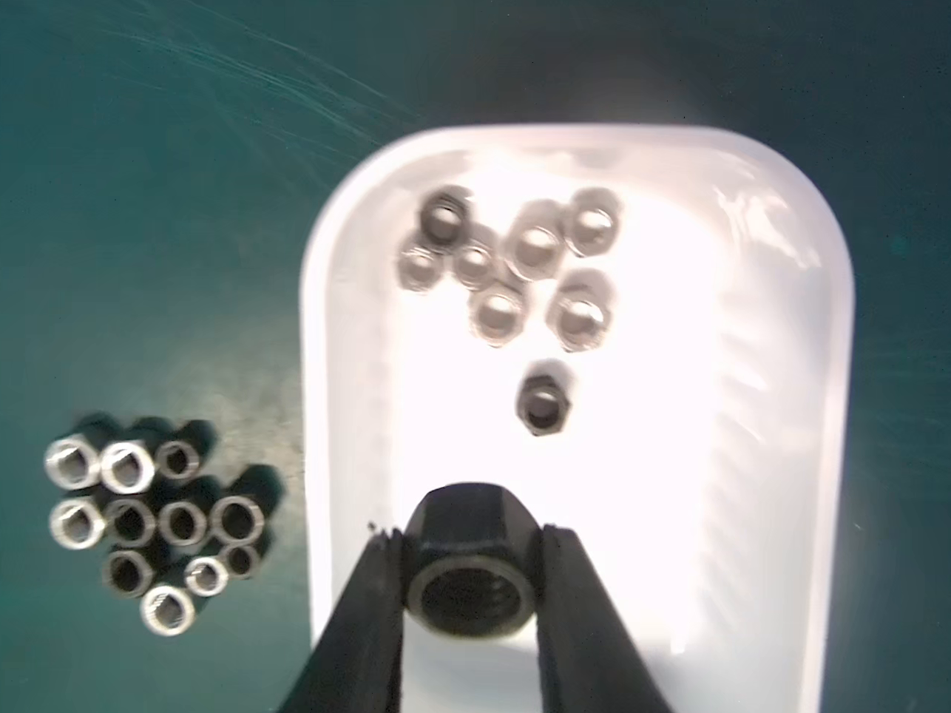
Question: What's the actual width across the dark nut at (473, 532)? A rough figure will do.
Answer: I'd put it at 2 cm.

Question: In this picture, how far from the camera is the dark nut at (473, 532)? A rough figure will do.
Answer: Depth: 8 cm.

